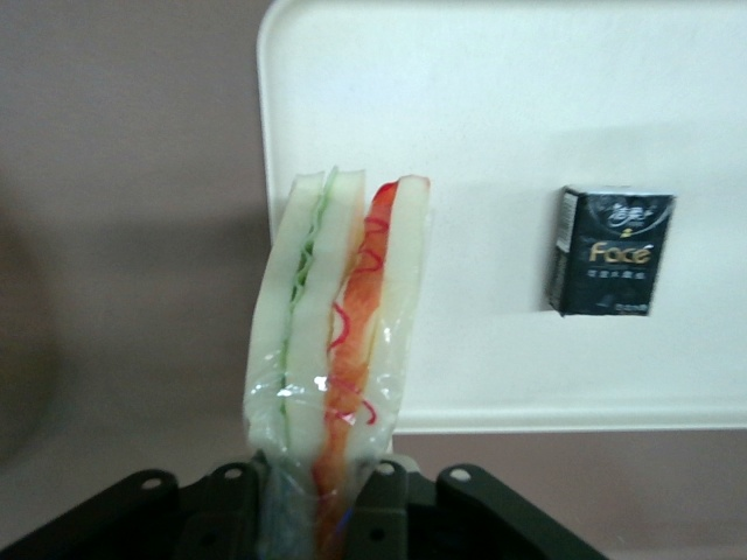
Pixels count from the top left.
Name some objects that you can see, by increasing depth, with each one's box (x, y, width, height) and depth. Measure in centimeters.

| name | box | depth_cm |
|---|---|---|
| black tissue pack | [549, 187, 126, 129] | 25.0 |
| white tray | [258, 0, 489, 433] | 25.1 |

